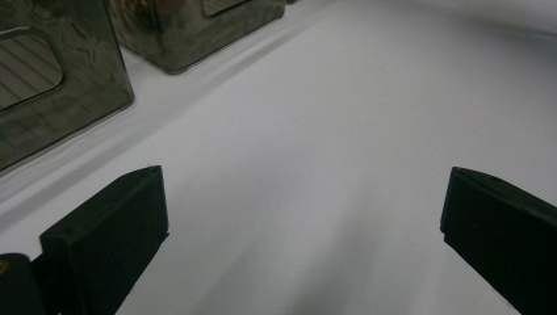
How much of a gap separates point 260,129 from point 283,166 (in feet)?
0.108

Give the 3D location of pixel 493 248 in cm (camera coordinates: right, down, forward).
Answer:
(5.3, 2.3, 7.0)

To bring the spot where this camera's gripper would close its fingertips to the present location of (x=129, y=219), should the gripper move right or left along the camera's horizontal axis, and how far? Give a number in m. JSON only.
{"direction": "left", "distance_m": 0.045}

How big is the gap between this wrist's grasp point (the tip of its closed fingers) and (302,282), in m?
0.054

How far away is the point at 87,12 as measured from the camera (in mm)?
139

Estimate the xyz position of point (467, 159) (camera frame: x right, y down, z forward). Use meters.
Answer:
(0.128, 0.001, 0.193)

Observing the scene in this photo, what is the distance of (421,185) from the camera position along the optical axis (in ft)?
0.572

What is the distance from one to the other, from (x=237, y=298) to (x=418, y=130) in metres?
0.166

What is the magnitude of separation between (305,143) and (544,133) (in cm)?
19.0

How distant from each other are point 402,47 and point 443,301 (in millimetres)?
232

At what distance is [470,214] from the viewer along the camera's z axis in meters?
0.074

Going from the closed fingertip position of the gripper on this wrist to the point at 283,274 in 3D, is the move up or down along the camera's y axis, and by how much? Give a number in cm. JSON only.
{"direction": "down", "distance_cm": 4.8}

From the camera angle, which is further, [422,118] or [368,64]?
[368,64]

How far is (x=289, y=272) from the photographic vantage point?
0.134m

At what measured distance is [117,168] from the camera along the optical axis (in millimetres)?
159

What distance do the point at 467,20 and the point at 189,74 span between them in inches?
13.03

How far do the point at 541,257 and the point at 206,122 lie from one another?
0.171 meters

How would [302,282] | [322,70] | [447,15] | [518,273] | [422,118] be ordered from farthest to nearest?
[447,15]
[322,70]
[422,118]
[302,282]
[518,273]

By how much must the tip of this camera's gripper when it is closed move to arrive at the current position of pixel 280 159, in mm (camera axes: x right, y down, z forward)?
(-8, -6, 63)

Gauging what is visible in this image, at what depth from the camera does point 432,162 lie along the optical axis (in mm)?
188

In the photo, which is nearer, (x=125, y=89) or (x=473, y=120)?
(x=125, y=89)

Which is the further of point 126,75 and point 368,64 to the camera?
point 368,64

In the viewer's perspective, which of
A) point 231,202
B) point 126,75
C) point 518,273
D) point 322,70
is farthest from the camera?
point 322,70

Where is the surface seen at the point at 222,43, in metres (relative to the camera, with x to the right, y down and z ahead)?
(-0.046, -0.094, 0.235)

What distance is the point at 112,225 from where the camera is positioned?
6.1 cm

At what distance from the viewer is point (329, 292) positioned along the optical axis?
130 mm

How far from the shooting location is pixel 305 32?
0.277 meters
